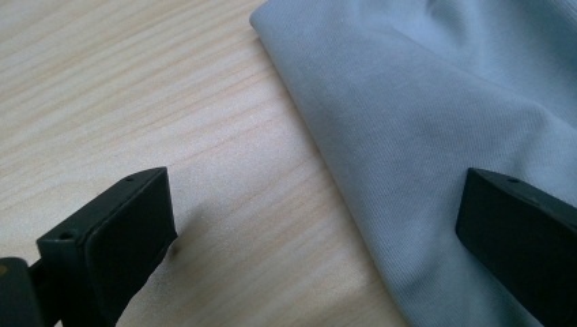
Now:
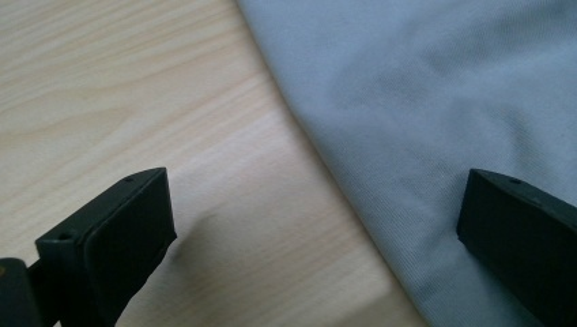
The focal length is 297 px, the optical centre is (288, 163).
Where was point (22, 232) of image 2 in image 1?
out of view
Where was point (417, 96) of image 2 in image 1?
hidden
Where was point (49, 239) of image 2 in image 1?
on the gripper
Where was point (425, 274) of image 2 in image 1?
moved
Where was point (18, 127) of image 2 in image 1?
[18, 235]
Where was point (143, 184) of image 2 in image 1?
on the gripper
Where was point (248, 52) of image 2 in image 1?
[291, 130]
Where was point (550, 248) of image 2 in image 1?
on the gripper
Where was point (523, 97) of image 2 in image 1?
out of view
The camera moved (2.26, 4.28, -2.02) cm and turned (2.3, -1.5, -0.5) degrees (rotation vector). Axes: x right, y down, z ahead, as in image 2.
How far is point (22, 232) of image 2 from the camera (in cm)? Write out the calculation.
Match in image 1: out of view, so can't triangulate
Depth by eye ≈ 10.3 cm
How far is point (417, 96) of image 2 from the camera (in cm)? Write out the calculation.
Match in image 1: hidden, so can't triangulate
Depth by eye ≈ 10.5 cm
